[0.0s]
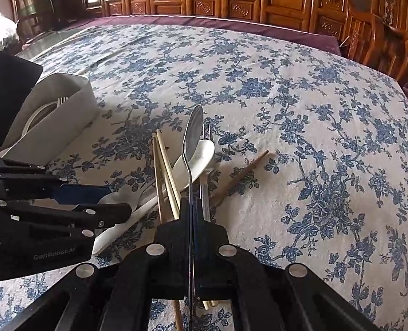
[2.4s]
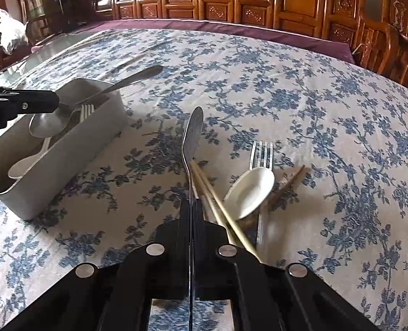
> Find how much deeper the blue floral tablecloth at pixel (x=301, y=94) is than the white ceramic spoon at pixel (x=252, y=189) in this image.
0.128 m, approximately.
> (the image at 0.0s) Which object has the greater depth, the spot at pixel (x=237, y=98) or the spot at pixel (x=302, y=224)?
The spot at pixel (x=237, y=98) is more distant.
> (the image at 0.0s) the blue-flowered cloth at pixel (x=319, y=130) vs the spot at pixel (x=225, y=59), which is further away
The spot at pixel (x=225, y=59).
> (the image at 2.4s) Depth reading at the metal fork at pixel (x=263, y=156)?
Around 0.254 m.
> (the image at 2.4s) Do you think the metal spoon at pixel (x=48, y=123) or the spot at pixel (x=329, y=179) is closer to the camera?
The nearer one is the metal spoon at pixel (x=48, y=123).
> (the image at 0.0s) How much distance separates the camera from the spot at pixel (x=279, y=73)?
Close to 0.365 m.
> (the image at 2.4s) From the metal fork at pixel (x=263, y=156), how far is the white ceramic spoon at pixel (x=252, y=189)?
Estimated: 0.057 m.
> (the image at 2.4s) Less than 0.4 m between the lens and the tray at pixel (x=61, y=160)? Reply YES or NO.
YES
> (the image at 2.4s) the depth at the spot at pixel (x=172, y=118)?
Close to 0.303 m.
